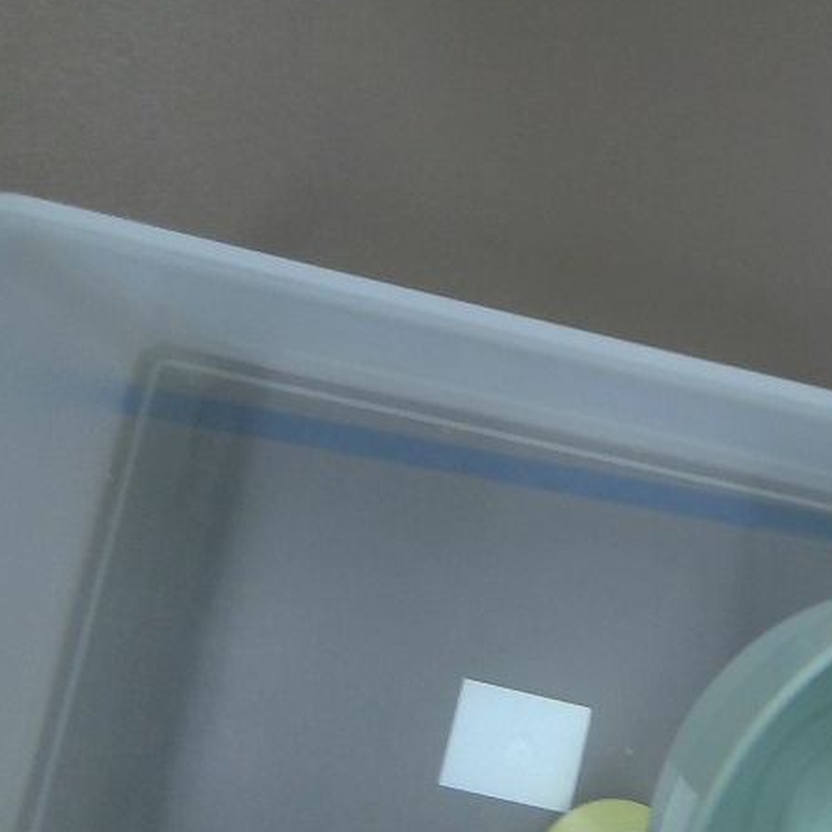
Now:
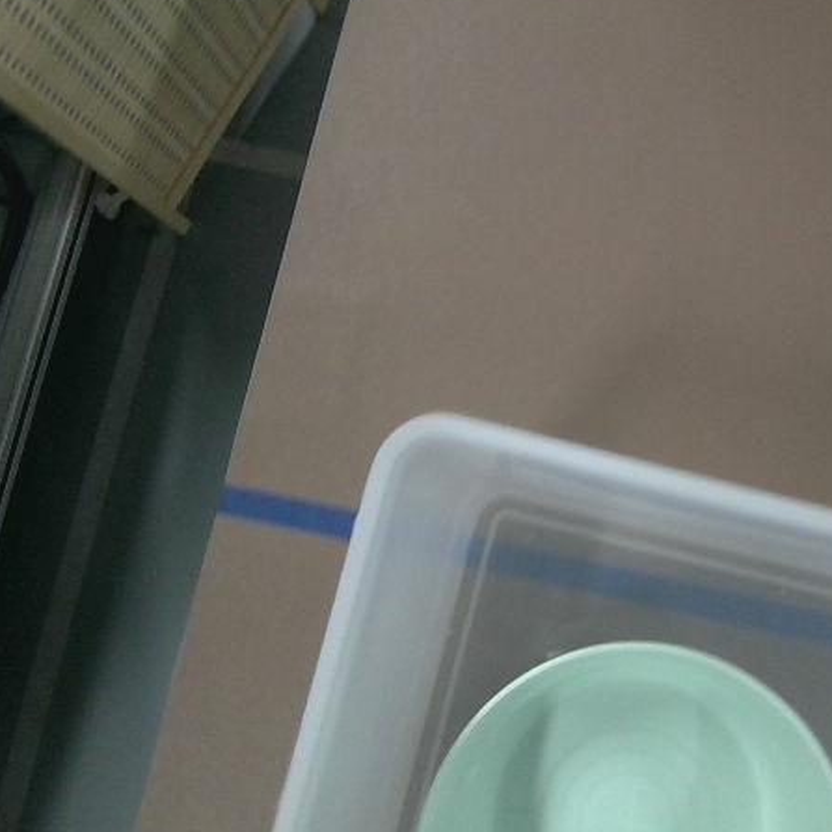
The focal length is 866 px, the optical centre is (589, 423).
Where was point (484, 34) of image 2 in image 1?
out of view
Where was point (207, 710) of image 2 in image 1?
out of view
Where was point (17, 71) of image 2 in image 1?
out of view
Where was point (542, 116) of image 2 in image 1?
out of view
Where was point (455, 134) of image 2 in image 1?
out of view
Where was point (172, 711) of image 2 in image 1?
out of view
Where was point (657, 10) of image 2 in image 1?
out of view
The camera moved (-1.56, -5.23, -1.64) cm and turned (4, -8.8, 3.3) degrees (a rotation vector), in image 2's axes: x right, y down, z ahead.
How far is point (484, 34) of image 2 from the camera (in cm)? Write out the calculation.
Match in image 1: out of view, so can't triangulate
Estimated depth ≈ 36.6 cm
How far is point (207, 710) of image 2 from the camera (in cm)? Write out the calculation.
Match in image 1: out of view, so can't triangulate
Estimated depth ≈ 31.6 cm
